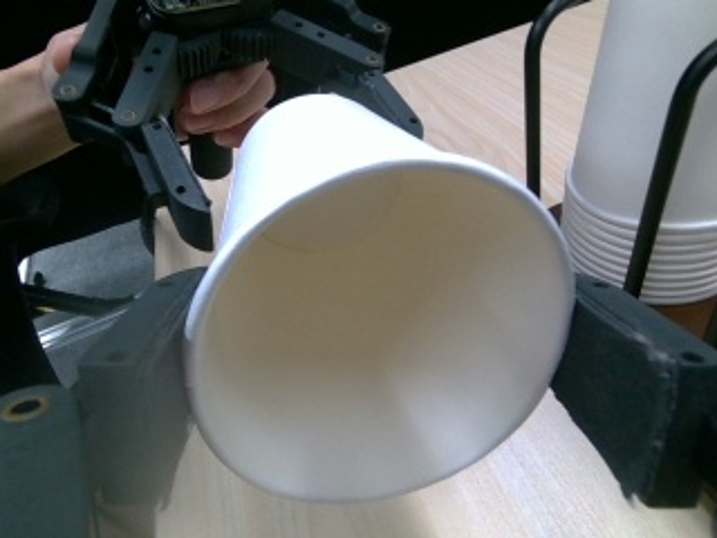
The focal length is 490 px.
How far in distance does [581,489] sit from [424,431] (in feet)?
0.387

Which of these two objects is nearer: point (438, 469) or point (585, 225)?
point (438, 469)

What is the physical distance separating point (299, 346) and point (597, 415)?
0.064 metres

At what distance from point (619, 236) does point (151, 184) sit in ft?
0.598

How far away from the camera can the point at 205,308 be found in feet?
0.223

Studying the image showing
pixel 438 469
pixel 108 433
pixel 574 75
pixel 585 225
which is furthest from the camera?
pixel 574 75

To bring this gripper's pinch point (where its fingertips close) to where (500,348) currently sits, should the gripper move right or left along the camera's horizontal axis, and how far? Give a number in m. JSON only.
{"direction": "right", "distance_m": 0.025}

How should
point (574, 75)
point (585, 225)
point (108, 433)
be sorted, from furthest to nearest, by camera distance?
1. point (574, 75)
2. point (585, 225)
3. point (108, 433)

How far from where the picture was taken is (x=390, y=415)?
102mm

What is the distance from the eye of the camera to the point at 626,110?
0.181 m

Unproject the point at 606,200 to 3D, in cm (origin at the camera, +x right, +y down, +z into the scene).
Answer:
(10.1, -2.8, 20.4)

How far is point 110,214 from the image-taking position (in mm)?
1482

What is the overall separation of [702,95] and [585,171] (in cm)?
5.0

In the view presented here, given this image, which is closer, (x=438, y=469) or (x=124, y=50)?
(x=438, y=469)

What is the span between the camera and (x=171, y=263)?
1.107 feet

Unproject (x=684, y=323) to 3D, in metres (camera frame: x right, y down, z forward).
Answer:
(0.137, 0.023, 0.211)

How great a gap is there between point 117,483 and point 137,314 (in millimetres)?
24

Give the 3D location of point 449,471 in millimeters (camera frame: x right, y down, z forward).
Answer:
(17, 38, 92)

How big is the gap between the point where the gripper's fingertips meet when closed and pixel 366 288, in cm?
2.8

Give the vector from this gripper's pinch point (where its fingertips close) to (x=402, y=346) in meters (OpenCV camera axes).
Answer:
(0.008, 0.012, 0.006)

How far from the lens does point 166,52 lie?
0.562 ft

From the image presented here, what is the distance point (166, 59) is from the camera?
170 mm

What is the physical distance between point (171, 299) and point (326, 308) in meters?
0.060

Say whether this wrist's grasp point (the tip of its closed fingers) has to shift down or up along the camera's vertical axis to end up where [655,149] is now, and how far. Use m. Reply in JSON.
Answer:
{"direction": "up", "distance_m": 0.049}

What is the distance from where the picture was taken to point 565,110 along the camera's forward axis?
14.96 inches

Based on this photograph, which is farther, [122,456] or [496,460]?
[496,460]

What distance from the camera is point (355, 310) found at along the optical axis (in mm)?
135
